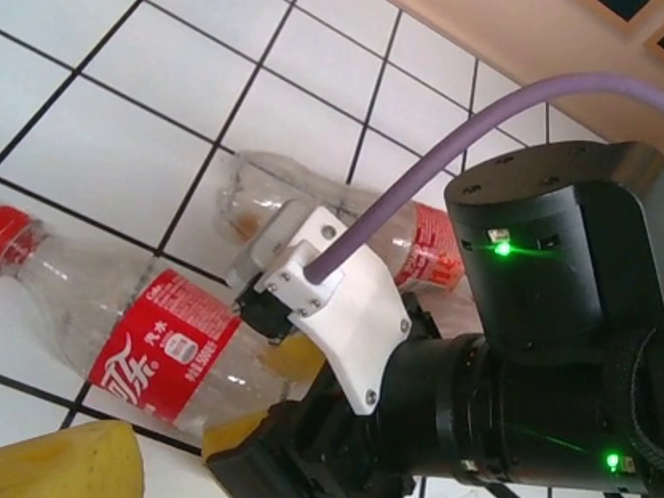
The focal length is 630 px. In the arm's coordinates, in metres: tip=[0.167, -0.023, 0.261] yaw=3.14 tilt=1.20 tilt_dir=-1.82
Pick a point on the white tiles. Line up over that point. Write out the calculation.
White tiles: at (5, 304)
Where the gripper would land: below the image
Gap right in the image ~ -0.077 m
Gap up in the image ~ 0.132 m
Image right, in the arm's axes = (cos(yaw), sin(yaw)) = (cos(3.14), sin(3.14)) = (-1.000, 0.002)
Image up, in the arm's axes = (-sin(yaw), cos(yaw)) = (-0.002, -1.000)
Move = gap right * image right + gap up * image up = -0.077 * (-1.000, 0.002) + 0.132 * (-0.002, -1.000) = (0.077, -0.132) m
Goal = tip + move = (0.167, -0.023) + (0.077, -0.132) = (0.244, -0.155) m
Distance to move = sqrt(0.077**2 + (-0.132)**2) = 0.153 m
Lined up to begin with (within 0.02 m)? 0.153 >= 0.02, so no
